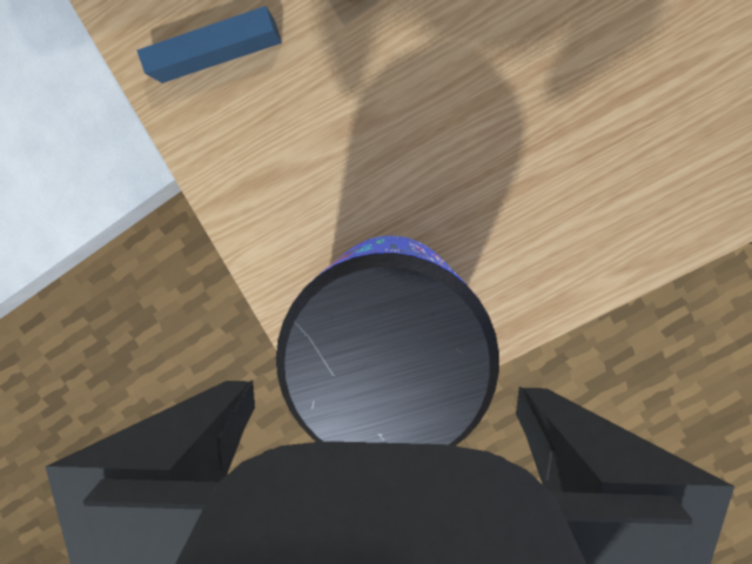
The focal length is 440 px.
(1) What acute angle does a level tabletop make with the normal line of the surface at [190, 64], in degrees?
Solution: 2
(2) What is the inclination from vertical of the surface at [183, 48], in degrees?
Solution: 90
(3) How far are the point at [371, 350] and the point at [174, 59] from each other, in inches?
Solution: 7.2
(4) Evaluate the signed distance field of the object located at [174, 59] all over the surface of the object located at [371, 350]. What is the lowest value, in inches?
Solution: 4.4
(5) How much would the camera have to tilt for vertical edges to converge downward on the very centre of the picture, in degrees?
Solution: 9
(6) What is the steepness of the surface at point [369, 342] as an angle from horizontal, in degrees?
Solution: 0
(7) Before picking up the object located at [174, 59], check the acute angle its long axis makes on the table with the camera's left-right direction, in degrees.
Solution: 16
